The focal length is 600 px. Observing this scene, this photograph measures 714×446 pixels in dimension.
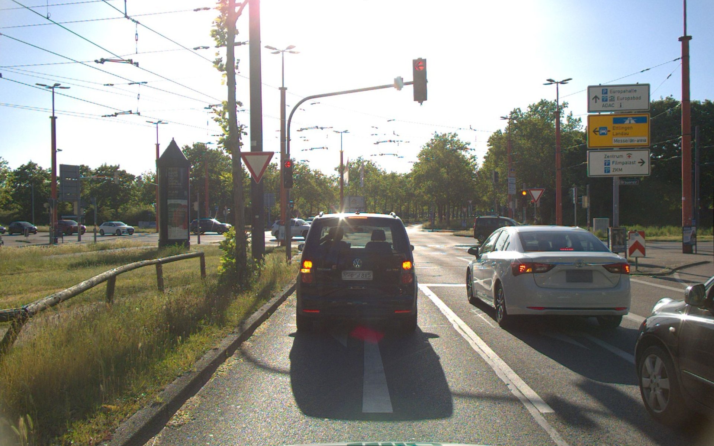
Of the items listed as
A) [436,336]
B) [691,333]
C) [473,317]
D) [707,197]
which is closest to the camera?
[691,333]

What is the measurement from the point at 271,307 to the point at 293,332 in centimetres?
169

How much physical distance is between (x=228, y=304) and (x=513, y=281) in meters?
4.26

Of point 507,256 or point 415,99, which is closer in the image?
point 507,256

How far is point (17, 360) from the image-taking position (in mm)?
4786

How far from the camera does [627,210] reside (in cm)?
6976

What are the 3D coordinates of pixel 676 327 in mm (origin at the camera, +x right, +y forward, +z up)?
(2409, 4610, -796)

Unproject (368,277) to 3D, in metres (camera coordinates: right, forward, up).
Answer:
(0.08, 8.00, -0.74)

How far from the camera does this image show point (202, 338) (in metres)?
6.91

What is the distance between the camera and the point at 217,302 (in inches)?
377

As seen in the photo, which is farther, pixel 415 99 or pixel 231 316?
pixel 415 99

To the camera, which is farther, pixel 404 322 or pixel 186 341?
pixel 404 322

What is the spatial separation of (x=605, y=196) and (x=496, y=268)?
64.8 meters

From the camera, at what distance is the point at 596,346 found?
7545 mm

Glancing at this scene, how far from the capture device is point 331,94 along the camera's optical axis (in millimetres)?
17719

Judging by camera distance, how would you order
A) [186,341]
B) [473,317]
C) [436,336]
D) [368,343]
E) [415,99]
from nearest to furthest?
[186,341]
[368,343]
[436,336]
[473,317]
[415,99]

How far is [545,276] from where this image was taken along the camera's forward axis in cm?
823

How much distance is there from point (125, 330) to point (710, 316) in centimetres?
578

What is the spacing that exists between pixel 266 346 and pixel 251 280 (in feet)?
18.3

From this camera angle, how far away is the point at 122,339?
21.2 feet

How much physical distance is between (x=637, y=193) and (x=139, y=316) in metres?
68.0

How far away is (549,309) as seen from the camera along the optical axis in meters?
8.11

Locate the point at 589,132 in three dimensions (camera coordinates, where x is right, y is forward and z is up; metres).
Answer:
(8.49, 22.47, 3.12)
